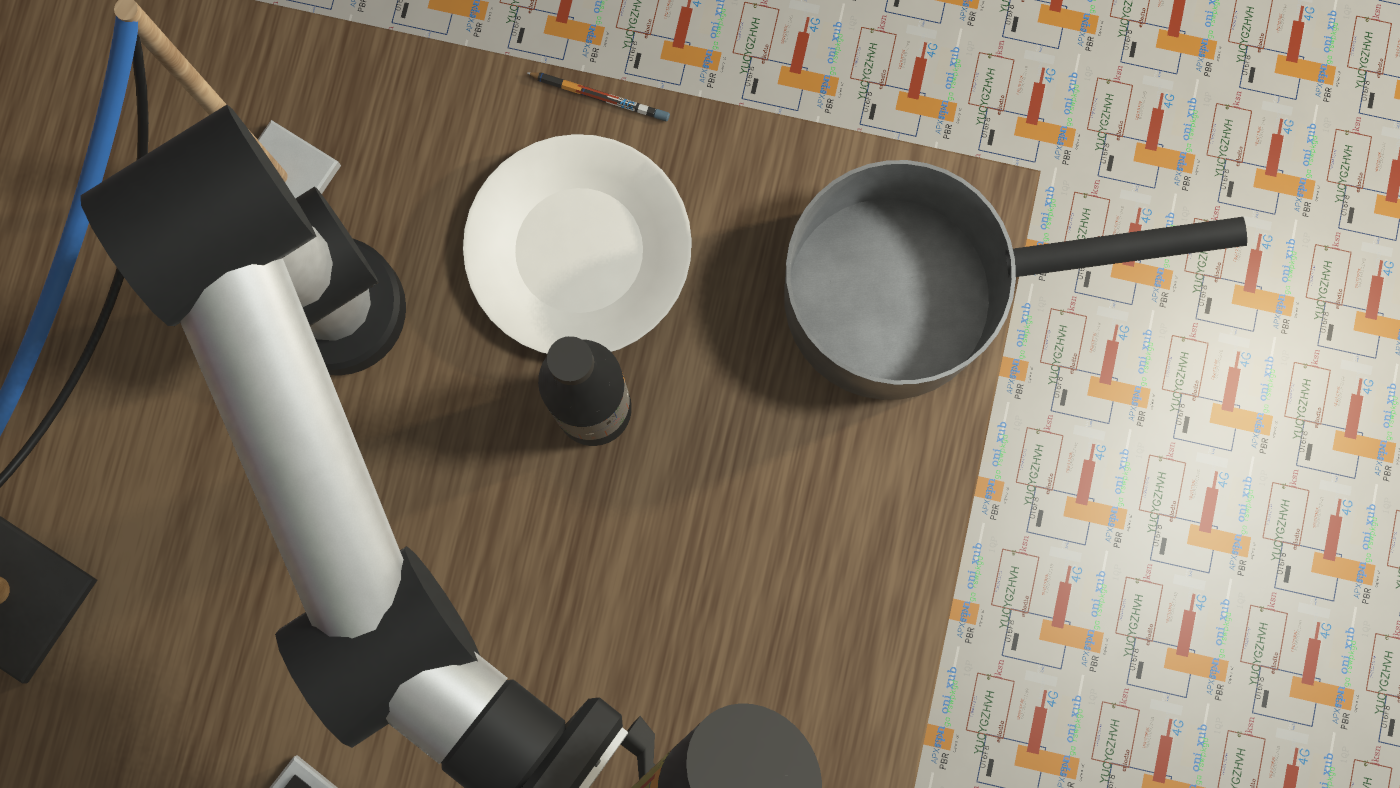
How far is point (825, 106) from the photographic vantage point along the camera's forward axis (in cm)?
231.7

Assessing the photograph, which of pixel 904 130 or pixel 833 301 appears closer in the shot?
pixel 833 301

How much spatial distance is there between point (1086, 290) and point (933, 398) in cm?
98.5

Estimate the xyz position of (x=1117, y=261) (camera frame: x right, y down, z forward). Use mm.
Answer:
(307, -98, 1270)

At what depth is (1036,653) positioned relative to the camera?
7.241 feet

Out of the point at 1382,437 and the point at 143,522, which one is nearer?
the point at 143,522

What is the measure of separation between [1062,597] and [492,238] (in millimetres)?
1126

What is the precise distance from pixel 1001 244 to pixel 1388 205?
47.95 inches

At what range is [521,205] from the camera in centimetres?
137.6

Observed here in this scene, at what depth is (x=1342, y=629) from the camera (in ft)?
7.25

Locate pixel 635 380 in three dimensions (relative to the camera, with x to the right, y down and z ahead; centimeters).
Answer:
(-5.1, -1.1, 136.2)

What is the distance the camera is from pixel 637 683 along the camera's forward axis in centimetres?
132.7

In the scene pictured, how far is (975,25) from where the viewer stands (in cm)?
233.2

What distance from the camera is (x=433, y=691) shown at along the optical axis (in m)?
0.97

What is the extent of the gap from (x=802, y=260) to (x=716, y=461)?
174mm

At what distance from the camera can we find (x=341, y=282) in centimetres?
119.8

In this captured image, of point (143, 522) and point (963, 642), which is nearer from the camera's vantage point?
point (143, 522)
